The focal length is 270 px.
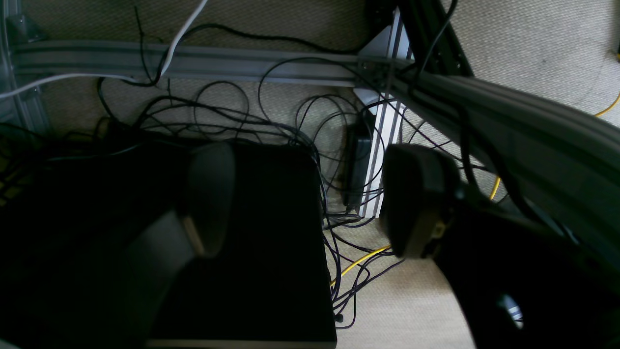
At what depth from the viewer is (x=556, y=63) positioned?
0.651 m

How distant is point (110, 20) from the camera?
1.808 ft

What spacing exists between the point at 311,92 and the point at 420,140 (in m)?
0.316

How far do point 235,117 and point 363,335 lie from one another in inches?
39.07

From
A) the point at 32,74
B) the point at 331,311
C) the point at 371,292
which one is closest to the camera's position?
the point at 331,311

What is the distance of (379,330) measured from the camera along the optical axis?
1.065 meters

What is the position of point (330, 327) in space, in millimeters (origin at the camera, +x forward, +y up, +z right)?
(278, -161, 22)

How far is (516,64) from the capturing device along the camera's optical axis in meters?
0.652

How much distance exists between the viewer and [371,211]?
0.746 metres

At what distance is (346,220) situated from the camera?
784 millimetres

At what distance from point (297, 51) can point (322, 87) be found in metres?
0.096

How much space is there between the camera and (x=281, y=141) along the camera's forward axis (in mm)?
690

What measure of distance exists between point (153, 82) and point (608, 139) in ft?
2.122

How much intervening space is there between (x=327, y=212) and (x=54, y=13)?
2.478 feet

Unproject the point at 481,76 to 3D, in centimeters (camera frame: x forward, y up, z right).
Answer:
(66.5, 24.7, 43.5)

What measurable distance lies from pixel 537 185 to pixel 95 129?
850mm

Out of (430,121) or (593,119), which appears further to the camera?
(430,121)

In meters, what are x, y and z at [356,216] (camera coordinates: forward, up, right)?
(0.753, -0.118, 0.133)

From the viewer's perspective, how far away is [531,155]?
8.05 inches

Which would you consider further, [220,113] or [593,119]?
[220,113]

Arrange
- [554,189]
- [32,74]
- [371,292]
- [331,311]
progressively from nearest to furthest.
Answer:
[554,189] < [331,311] < [32,74] < [371,292]

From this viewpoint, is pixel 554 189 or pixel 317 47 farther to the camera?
pixel 317 47

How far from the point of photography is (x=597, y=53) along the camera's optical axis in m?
0.640
